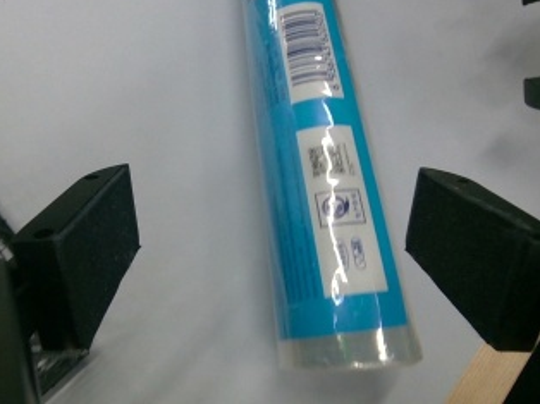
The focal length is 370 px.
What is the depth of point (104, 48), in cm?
25.5
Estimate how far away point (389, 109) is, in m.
0.249
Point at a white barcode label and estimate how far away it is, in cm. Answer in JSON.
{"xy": [310, 61], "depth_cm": 18.5}
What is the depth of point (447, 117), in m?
0.250
